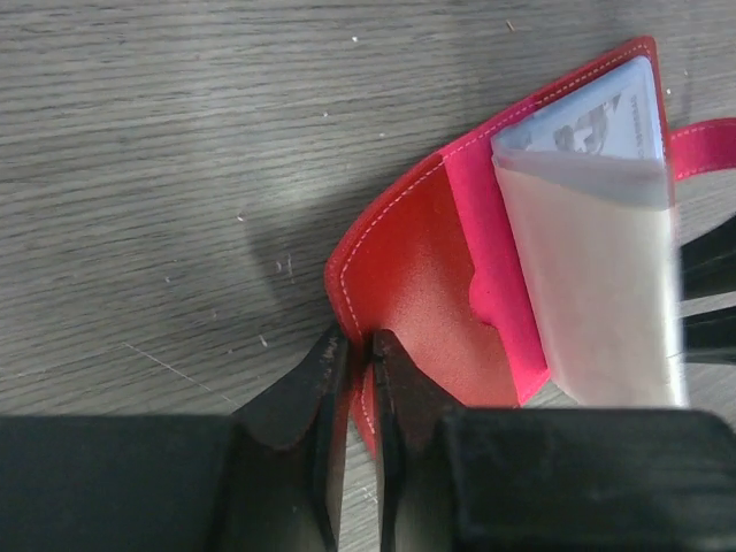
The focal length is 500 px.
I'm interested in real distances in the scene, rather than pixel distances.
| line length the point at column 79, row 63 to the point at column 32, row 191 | 2.9 centimeters |
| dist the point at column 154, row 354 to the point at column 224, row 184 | 4.7 centimeters |
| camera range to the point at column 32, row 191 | 10.6 centimeters |
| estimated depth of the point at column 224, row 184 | 12.5 centimeters |
